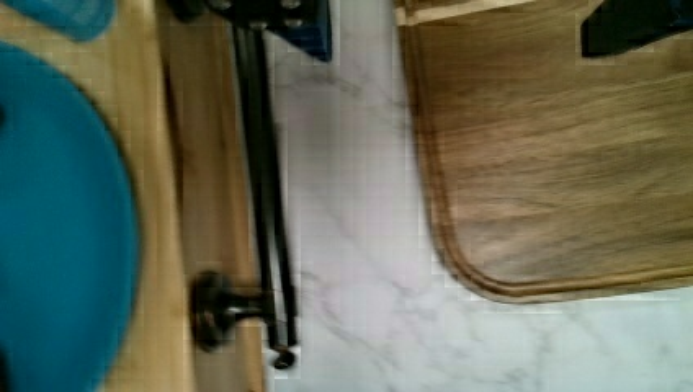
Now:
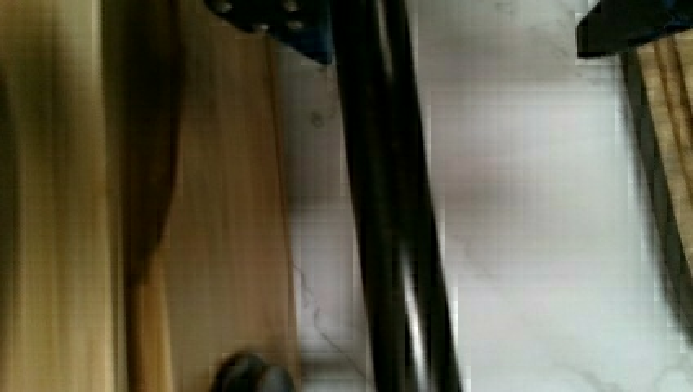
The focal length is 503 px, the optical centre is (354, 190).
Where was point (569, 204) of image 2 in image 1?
[388, 201]
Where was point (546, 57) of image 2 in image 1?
[378, 125]
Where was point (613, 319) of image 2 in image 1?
[407, 257]
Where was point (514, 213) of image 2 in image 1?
[361, 206]
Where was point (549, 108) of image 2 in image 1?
[379, 151]
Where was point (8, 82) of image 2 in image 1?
[137, 172]
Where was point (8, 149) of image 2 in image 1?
[139, 194]
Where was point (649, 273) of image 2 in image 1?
[424, 235]
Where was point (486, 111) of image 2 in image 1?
[348, 153]
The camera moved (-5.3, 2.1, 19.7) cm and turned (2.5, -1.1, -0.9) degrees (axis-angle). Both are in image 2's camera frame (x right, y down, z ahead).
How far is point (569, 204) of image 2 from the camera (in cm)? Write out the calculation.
In image 1: (388, 201)
Lens distortion: small
With the camera's turn undone = (388, 201) rotated by (-2.5, 1.1, 0.9) degrees = (397, 224)
Shift in x = 397 - 569 = -172 px
Pixels from centre = 397 - 354 = 43 px
Depth = (focal length × move right - pixels from centre × move ahead) / shift = (503 × (-5.3) - 43 × 19.7) / (-172) = (-2665.9 - 847.1) / (-172) = -3513 / (-172) = 20.4 cm
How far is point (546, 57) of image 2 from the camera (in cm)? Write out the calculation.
In image 1: (378, 125)
Lens distortion: small
With the camera's turn undone = (378, 125) rotated by (-2.5, 1.1, 0.9) degrees = (388, 148)
Shift in x = 388 - 546 = -158 px
Pixels from centre = 388 - 354 = 34 px
Depth = (focal length × move right - pixels from centre × move ahead) / shift = (503 × (-5.3) - 34 × 19.7) / (-158) = (-2665.9 - 669.8) / (-158) = -3335.7 / (-158) = 21.1 cm
